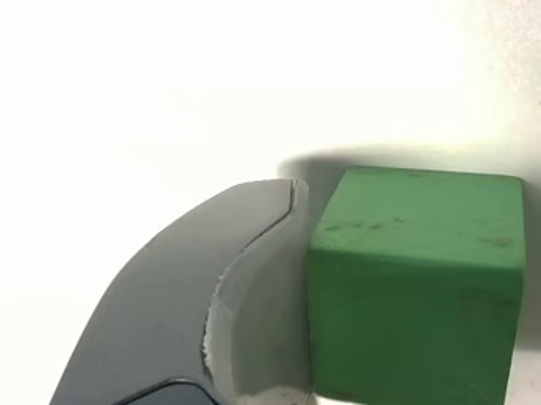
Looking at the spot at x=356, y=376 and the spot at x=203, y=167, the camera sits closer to the spot at x=356, y=376.
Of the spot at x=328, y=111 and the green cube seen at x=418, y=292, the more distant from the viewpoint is the spot at x=328, y=111.
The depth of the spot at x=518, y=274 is 11 centimetres.
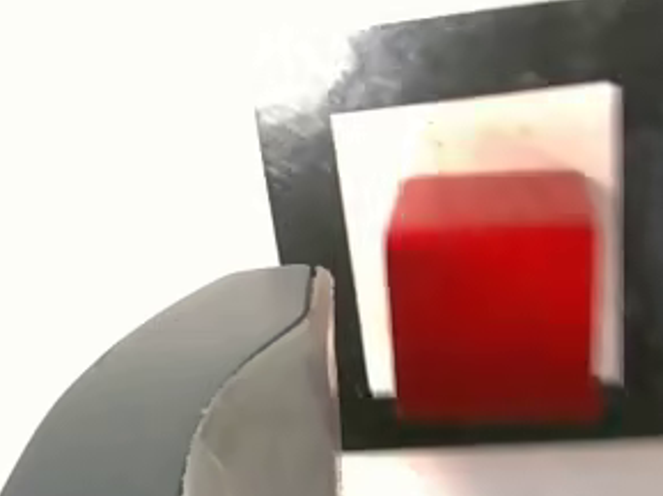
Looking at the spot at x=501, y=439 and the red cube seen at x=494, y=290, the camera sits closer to the red cube seen at x=494, y=290.
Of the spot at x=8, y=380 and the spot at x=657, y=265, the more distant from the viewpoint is the spot at x=8, y=380.
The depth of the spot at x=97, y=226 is 23 centimetres.
